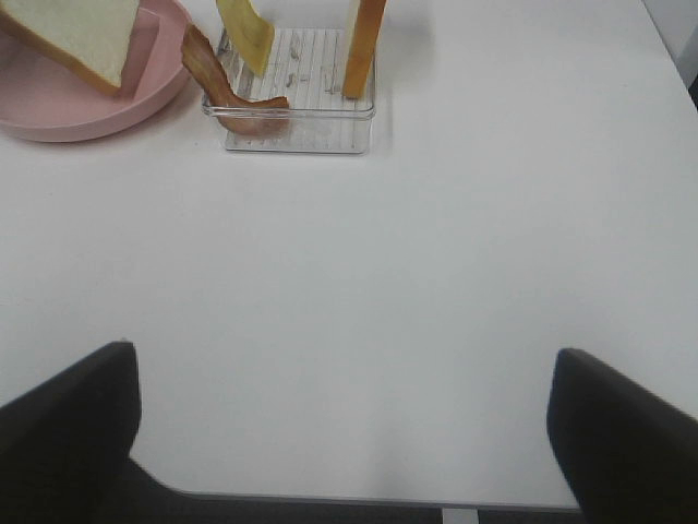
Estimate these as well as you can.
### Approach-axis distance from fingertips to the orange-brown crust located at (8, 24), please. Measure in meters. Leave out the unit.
0.359

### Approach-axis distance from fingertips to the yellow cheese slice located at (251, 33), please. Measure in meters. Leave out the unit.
0.434

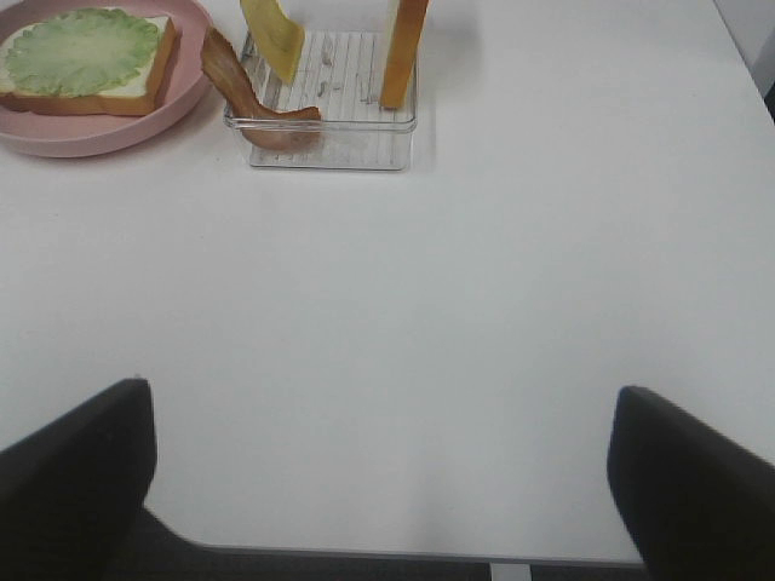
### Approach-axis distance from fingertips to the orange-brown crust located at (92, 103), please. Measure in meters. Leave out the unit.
0.379

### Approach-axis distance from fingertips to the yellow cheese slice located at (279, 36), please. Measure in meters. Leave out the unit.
0.434

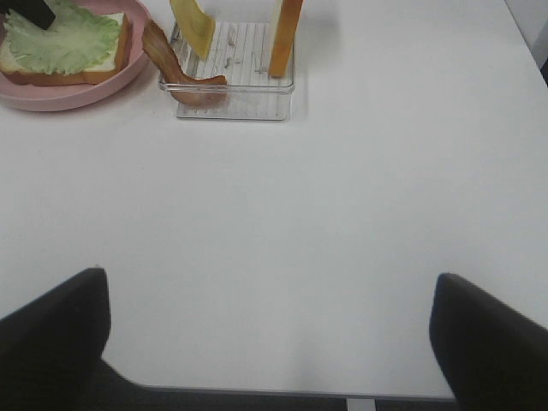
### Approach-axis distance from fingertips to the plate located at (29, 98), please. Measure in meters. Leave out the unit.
0.339

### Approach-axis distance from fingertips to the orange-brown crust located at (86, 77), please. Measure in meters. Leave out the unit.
0.380

